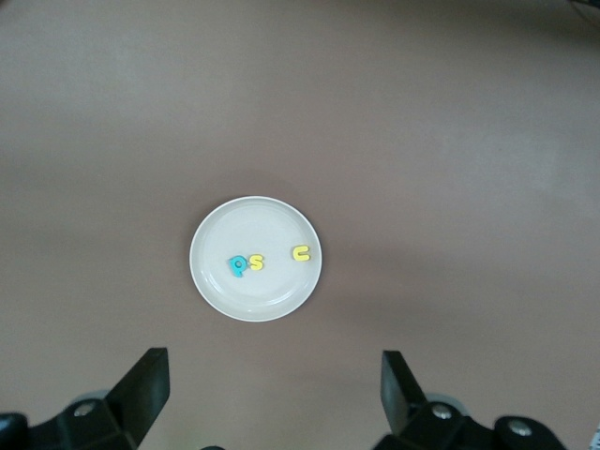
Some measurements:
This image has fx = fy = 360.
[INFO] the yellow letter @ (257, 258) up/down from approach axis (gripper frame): down: 0.04 metres
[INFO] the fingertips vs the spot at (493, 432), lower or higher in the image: higher
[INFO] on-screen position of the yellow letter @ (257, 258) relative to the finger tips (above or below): above
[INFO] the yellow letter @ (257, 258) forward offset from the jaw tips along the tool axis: 0.40 metres
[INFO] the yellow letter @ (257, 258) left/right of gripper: left
